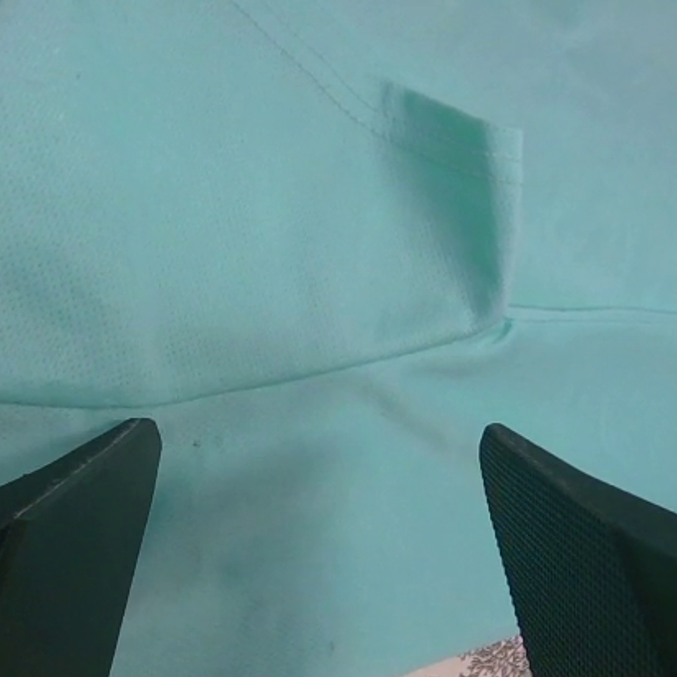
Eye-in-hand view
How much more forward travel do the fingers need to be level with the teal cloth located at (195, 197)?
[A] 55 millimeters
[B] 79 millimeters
[A]
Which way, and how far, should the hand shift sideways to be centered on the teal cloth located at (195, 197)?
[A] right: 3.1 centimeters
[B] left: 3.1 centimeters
[B]
